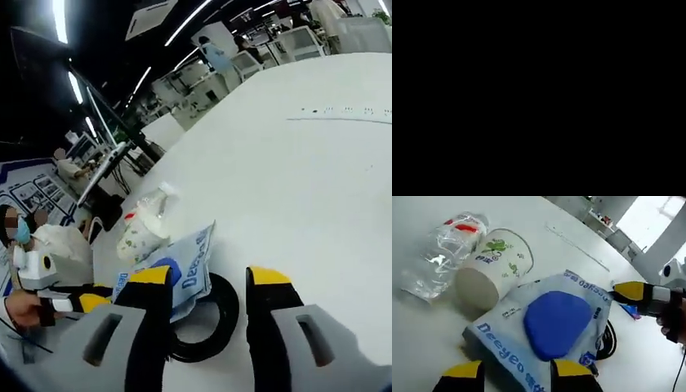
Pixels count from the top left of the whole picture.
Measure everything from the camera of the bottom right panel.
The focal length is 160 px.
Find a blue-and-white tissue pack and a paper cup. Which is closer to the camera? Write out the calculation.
Blue-and-white tissue pack: pixel (547, 328), depth ≈ 17.3 cm
Paper cup: pixel (494, 267), depth ≈ 14.8 cm
Comparison: 14.8 < 17.3
Answer: paper cup
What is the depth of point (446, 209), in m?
0.283
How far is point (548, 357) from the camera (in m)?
0.151
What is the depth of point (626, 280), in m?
0.617
